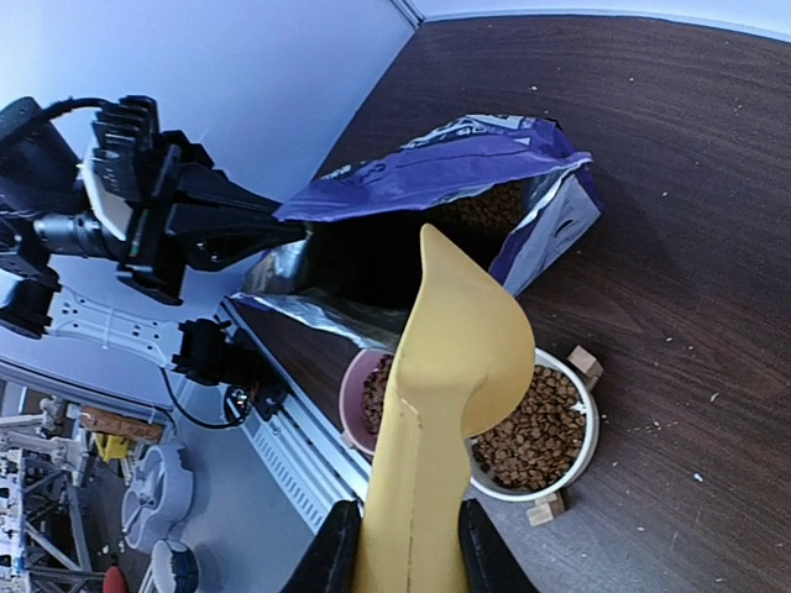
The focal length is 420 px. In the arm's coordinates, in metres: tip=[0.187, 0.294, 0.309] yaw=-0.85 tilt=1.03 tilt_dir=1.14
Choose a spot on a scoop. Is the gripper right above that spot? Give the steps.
Scoop: pixel (462, 365)
Spot straight below the gripper: (408, 518)
Error right in the image ≈ 0.011 m
Error up in the image ≈ 0.041 m
Image right, in the arm's axes = (cos(yaw), sin(yaw)) = (cos(-0.85), sin(-0.85)) = (0.660, -0.751)
Image up, in the arm's axes = (-sin(yaw), cos(yaw)) = (0.751, 0.660)
Move = error right × image right + error up × image up = 0.011 × (0.660, -0.751) + 0.041 × (0.751, 0.660) = (0.038, 0.019) m
Target = tip + move = (0.187, 0.294) + (0.038, 0.019) = (0.225, 0.313) m
Distance to move = √(0.038² + 0.019²) = 0.042 m
Lined up (within 0.02 m)? 0.042 ≥ 0.02, so no
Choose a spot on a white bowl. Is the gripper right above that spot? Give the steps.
White bowl: pixel (482, 481)
Spot straight below the gripper: (408, 518)
Error right in the image ≈ -0.095 m (measured in the arm's xy plane; from this camera angle, the point appears right of the landing spot)
Error up in the image ≈ 0.017 m
Image right, in the arm's axes = (cos(yaw), sin(yaw)) = (cos(-0.85), sin(-0.85)) = (0.660, -0.751)
Image up, in the arm's axes = (-sin(yaw), cos(yaw)) = (0.751, 0.660)
Move = error right × image right + error up × image up = -0.095 × (0.660, -0.751) + 0.017 × (0.751, 0.660) = (-0.050, 0.083) m
Target = tip + move = (0.187, 0.294) + (-0.050, 0.083) = (0.137, 0.377) m
Distance to move = √((-0.050)² + 0.083²) = 0.097 m
Lined up (within 0.02 m)? 0.097 ≥ 0.02, so no
